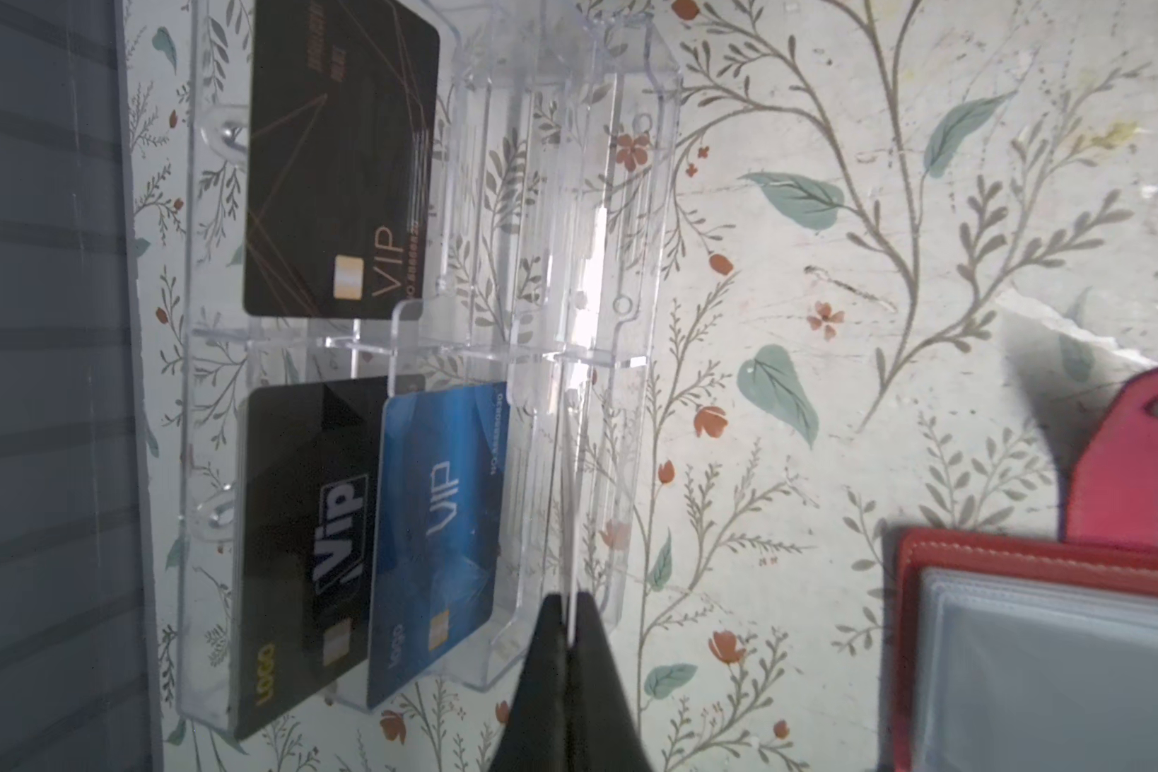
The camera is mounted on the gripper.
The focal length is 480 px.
**Pick the nearer of the black card at [340, 123] and the blue card at [435, 533].**
The black card.

**What's the physical length of the blue card at [435, 533], in cm? No need to be exact.**
9 cm.

